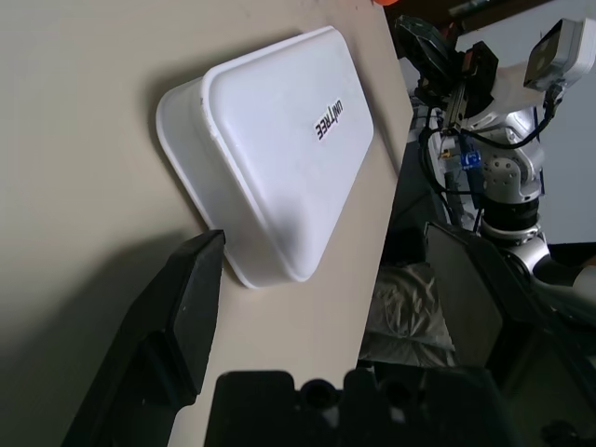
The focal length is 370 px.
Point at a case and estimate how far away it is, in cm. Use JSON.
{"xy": [271, 158], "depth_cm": 15.1}
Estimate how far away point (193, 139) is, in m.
0.13
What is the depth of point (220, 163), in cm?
13.0
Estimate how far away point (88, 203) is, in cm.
11.4
